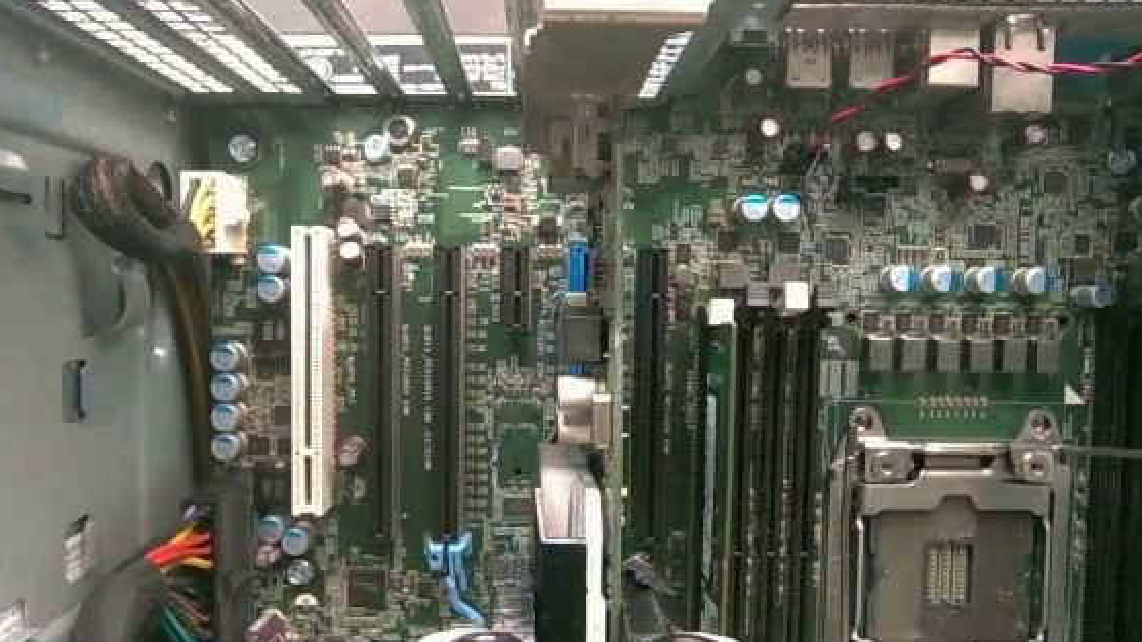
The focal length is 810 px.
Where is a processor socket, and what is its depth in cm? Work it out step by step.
Location: (948, 548)
Edges: (843, 544), (1068, 549)
Size in the image = √((1068 − 843)² + (549 − 544)²) = 225 px
Physical size ≈ 7.2 cm
Distance from the camera = focal length × physical size / size in the image = 810 × 7.2 / 225 = 25.9 cm
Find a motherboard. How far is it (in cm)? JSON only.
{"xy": [497, 161], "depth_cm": 24.8}
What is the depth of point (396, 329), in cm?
24.8
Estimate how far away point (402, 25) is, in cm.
17.8
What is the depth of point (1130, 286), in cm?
23.7
